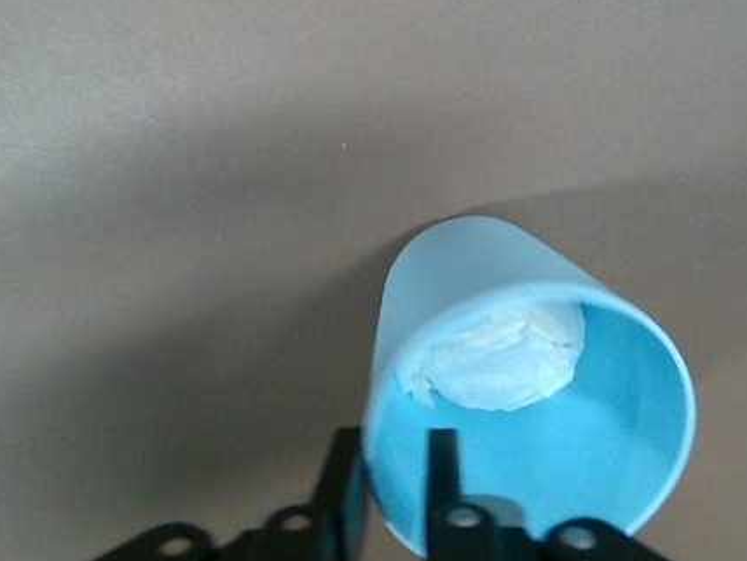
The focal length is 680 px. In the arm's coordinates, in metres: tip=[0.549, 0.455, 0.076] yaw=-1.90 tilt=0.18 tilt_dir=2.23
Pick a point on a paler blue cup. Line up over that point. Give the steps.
Paler blue cup: at (599, 450)
Where the gripper would land: (407, 424)
Offset right in the image ≈ 0.049 m
Offset up in the image ≈ -0.001 m
Image right, in the arm's axes = (cos(yaw), sin(yaw)) = (cos(-1.90), sin(-1.90)) = (-0.323, -0.946)
Image up, in the arm's axes = (-sin(yaw), cos(yaw)) = (0.946, -0.323)
Move = offset right * image right + offset up * image up = 0.049 * (-0.323, -0.946) + (-0.001) * (0.946, -0.323) = (-0.017, -0.046) m
Target = tip + move = (0.549, 0.455) + (-0.017, -0.046) = (0.532, 0.409) m
Distance to move = sqrt((-0.017)^2 + (-0.046)^2) = 0.049 m
Lined up before moving (within 0.02 m)? 0.049 >= 0.02, so no
